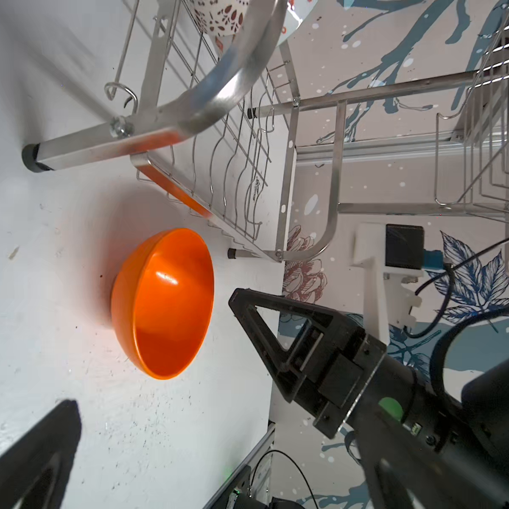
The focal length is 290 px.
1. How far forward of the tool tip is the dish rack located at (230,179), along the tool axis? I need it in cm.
37.4
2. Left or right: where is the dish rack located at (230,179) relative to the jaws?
right
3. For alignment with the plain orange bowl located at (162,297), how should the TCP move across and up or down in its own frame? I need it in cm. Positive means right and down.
[-4.8, 7.2]
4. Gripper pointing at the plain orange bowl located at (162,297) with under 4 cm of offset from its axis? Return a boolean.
False
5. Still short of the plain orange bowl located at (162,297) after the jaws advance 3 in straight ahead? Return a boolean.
True
